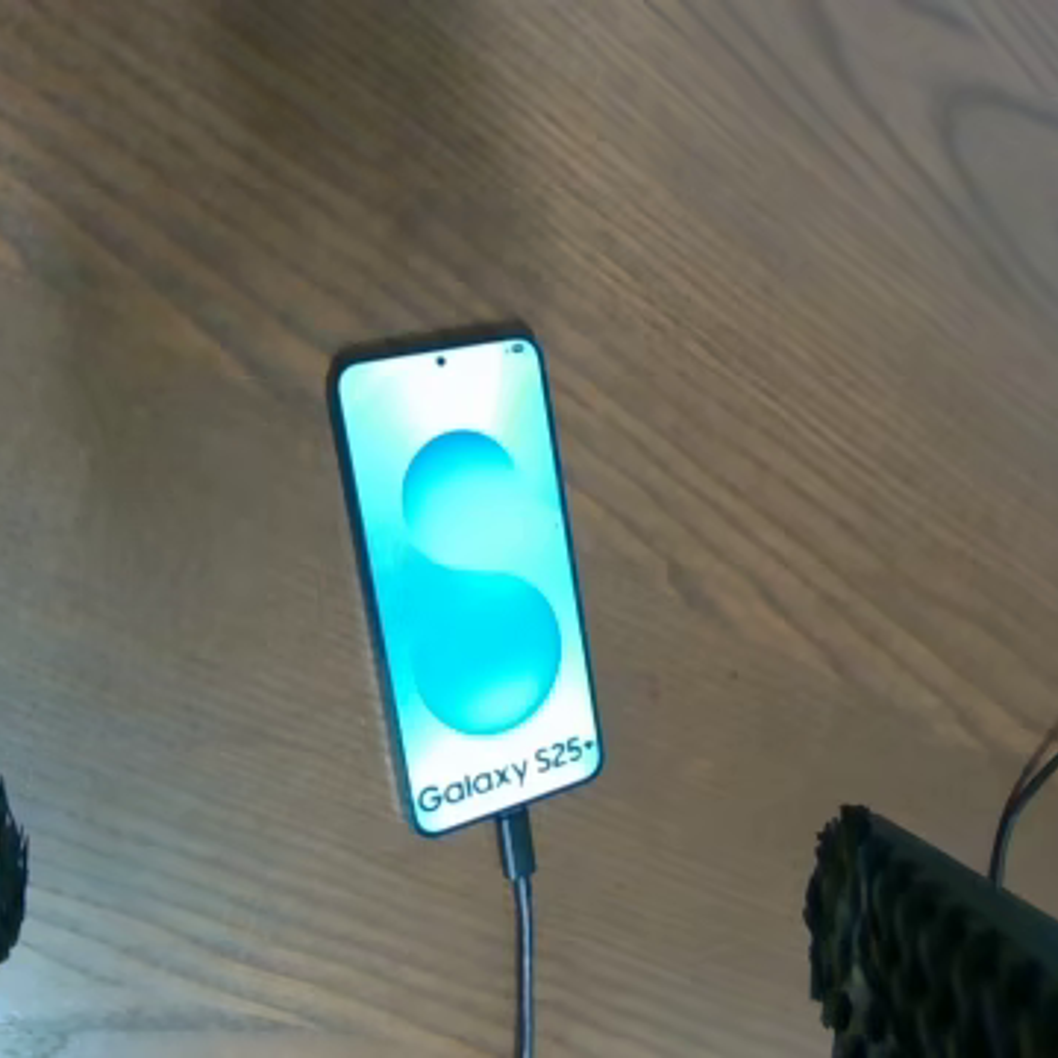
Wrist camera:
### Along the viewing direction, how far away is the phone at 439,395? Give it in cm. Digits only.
30.5

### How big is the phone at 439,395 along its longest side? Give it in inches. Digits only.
6.3

